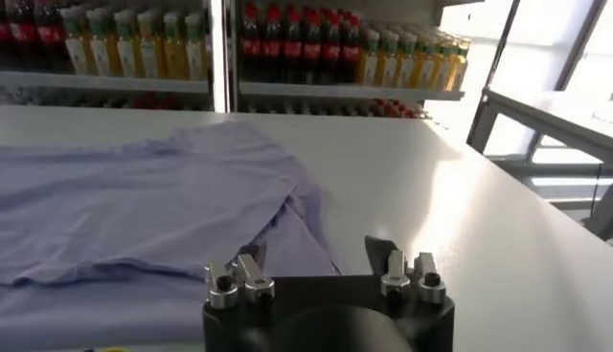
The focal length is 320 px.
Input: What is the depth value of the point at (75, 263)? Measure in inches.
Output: 10.8in
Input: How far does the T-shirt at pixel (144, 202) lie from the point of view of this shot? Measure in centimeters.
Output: 36.2cm
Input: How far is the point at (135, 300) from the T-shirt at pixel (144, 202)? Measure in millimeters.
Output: 144mm
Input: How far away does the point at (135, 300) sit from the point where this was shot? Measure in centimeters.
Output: 24.7cm
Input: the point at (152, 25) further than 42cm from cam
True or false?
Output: true
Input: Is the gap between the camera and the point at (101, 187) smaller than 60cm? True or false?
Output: true
